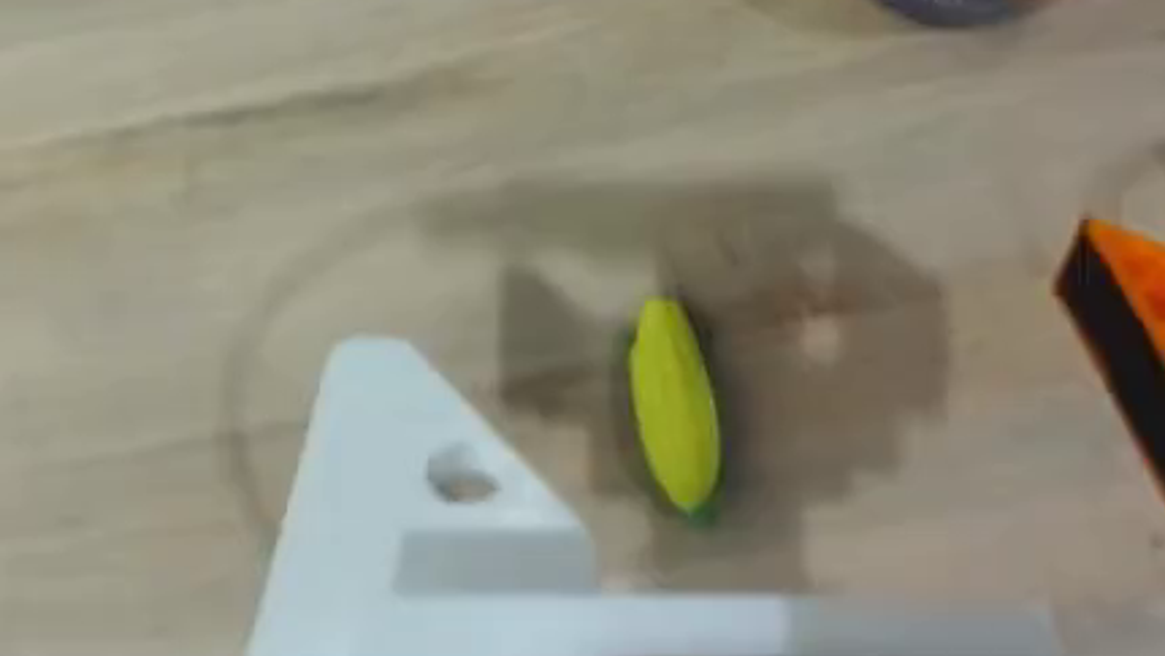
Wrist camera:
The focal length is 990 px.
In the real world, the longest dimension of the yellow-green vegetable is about 3 inches.
